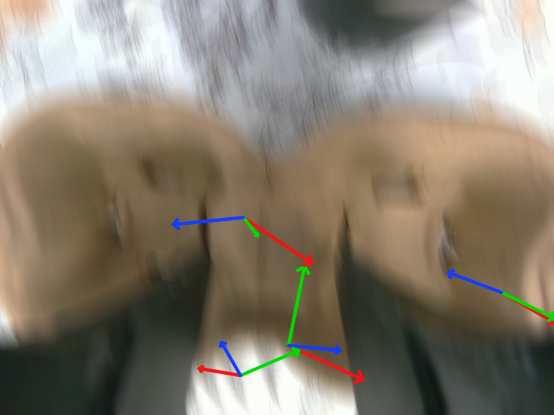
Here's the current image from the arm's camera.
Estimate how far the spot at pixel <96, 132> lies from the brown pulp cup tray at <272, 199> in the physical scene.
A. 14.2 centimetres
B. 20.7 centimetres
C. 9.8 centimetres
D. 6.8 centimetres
D
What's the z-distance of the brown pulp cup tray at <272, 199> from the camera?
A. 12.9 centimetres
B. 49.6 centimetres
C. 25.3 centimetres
A
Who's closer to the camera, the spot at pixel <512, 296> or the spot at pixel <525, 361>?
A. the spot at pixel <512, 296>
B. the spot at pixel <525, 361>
B
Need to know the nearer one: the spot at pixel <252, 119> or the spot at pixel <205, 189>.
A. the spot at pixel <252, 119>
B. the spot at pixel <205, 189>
B
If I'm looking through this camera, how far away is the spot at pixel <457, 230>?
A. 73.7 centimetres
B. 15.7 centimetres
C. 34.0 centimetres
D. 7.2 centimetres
B
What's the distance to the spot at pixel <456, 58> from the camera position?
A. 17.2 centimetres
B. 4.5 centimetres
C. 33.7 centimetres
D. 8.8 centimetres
A
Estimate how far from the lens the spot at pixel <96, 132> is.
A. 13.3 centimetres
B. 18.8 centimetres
A
